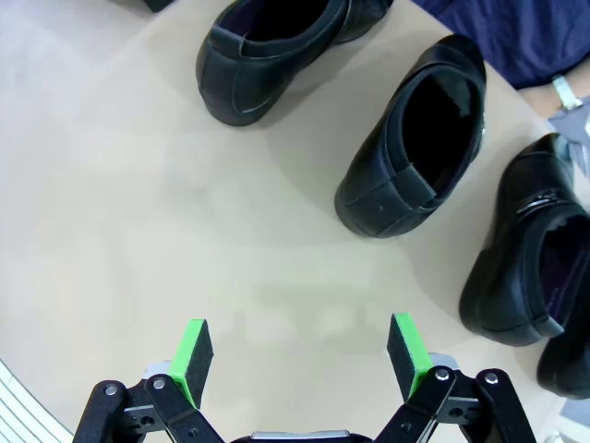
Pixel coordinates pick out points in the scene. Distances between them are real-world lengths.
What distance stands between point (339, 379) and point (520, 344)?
155 millimetres

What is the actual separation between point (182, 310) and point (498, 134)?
0.369 meters

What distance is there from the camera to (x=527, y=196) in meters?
0.260

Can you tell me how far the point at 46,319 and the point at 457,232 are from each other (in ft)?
1.253

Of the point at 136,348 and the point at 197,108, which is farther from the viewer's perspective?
the point at 197,108

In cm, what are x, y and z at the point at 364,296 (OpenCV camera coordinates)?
(5.7, 6.2, 27.1)

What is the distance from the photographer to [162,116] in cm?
27.0

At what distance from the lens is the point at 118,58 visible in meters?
0.273

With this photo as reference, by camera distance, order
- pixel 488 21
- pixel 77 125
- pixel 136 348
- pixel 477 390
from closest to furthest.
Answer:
pixel 477 390 < pixel 136 348 < pixel 77 125 < pixel 488 21

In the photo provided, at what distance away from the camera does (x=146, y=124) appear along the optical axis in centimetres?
26.7

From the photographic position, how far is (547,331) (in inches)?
7.72

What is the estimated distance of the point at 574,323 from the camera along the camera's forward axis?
26.9 centimetres

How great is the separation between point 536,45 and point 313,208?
0.369 metres

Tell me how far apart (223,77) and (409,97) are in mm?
128

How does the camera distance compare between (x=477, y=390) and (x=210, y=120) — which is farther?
(x=210, y=120)

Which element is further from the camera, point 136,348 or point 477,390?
point 136,348

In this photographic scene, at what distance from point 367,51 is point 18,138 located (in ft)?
1.200

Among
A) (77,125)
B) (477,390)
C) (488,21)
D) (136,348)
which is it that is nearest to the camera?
(477,390)

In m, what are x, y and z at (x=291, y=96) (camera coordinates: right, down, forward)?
(-0.003, -0.113, 0.292)

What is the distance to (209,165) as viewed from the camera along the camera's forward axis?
0.270 metres

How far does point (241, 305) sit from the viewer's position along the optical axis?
25.5 cm

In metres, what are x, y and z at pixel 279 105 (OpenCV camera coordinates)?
(-0.014, -0.103, 0.288)

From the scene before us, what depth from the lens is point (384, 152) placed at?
0.664 feet
